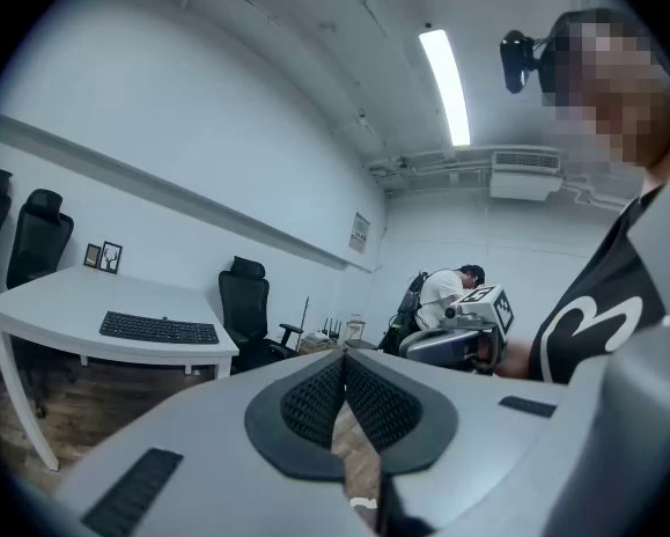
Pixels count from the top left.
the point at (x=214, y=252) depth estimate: 1.290 m
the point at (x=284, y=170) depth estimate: 1.534 m
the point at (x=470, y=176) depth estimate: 2.176 m
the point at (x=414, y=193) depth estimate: 2.903 m
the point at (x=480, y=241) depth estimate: 2.108 m
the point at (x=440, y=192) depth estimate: 2.613 m
